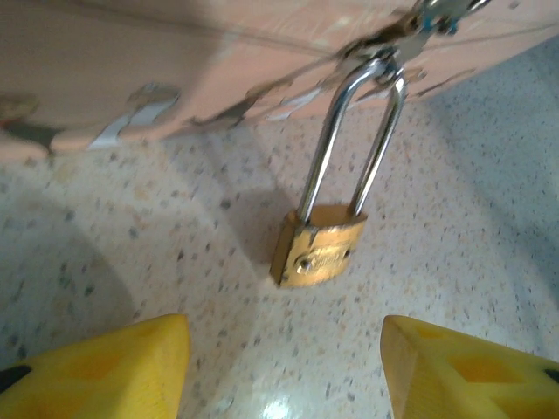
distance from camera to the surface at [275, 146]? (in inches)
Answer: 5.1 in
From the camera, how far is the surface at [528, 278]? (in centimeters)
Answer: 21.6 cm
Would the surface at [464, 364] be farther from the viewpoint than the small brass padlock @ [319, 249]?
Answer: no
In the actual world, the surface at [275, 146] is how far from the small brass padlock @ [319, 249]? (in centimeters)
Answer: 4.6 cm
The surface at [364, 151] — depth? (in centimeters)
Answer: 15.6 cm
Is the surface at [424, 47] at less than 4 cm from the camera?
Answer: no
